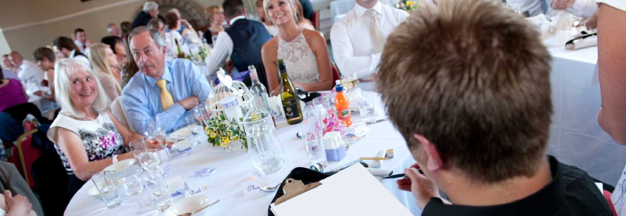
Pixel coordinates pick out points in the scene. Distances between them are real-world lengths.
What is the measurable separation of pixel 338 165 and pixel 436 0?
2.56ft

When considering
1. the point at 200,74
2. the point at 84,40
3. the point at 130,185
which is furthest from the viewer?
the point at 84,40

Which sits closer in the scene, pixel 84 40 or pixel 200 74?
pixel 200 74

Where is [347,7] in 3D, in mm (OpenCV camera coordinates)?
(760, -2190, 7809)

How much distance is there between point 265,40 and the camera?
405 centimetres

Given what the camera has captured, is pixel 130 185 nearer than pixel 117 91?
Yes

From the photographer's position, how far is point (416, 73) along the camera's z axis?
62 centimetres

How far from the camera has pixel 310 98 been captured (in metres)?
2.19

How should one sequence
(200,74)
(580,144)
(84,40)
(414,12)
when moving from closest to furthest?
1. (414,12)
2. (580,144)
3. (200,74)
4. (84,40)

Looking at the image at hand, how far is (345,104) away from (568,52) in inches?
53.3

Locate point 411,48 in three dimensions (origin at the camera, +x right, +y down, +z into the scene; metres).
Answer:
(0.18, -0.11, 0.64)

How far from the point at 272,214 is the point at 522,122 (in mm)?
731

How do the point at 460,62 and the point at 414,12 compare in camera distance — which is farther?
the point at 414,12

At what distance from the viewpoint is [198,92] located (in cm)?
283

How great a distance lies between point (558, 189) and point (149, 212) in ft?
4.27

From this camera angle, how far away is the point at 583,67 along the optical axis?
182cm

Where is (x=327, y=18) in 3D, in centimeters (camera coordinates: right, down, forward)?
(34, -219, 877)

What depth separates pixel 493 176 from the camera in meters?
0.66

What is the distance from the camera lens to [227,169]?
1.57 meters

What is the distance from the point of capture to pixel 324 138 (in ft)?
4.57

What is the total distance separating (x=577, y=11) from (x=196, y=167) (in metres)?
2.94

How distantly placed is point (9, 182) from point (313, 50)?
2.12 meters

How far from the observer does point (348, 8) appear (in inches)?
306
